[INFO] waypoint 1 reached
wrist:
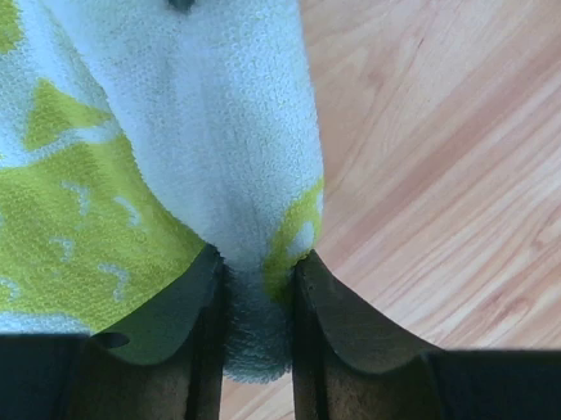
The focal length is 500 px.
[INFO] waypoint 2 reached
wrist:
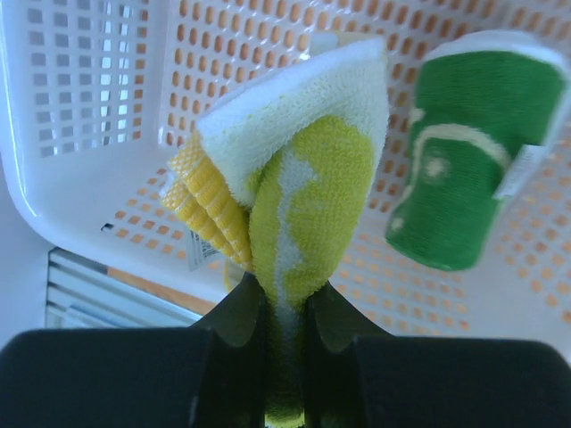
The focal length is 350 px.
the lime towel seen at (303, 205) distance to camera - 3.1in.
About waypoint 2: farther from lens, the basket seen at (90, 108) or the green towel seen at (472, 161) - The basket.
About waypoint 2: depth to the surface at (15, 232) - 12.4in.
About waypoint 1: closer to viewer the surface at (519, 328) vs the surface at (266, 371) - The surface at (266, 371).
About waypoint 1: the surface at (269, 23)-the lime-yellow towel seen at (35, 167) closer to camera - The surface at (269, 23).
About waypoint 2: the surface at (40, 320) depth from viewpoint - 15.9in.
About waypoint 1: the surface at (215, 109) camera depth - 4.1in.
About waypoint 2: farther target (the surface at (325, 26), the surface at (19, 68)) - The surface at (325, 26).
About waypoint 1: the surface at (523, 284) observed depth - 7.1in.
